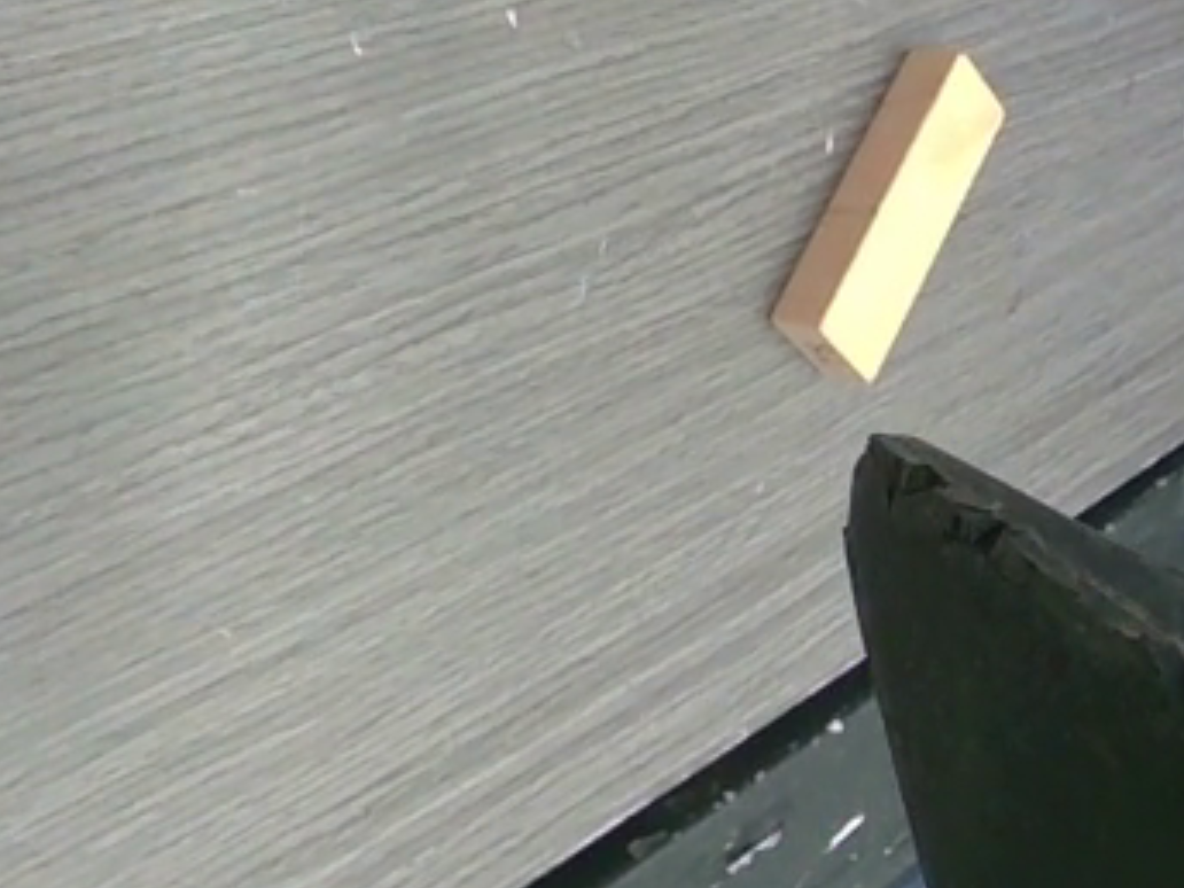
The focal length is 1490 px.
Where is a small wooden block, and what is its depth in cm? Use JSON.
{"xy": [889, 215], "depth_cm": 32.5}
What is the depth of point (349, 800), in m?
0.274
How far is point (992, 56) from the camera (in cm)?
36.5
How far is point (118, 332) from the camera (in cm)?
23.6
